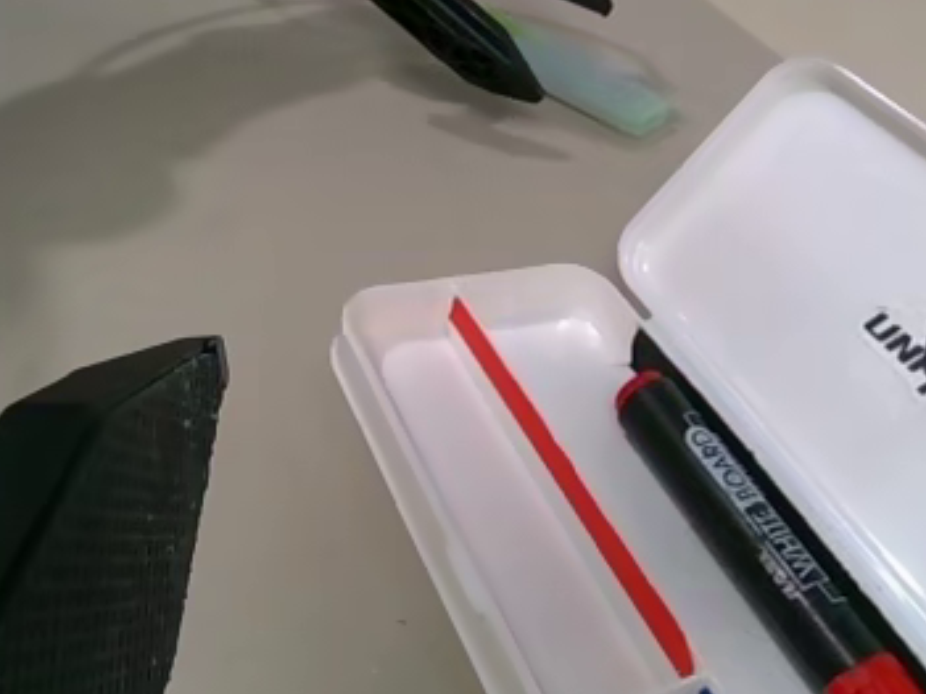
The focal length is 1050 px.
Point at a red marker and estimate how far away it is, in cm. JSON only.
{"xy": [866, 687], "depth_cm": 24.1}
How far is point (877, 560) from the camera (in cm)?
27.7
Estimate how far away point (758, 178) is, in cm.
34.8
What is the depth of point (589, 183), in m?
0.436
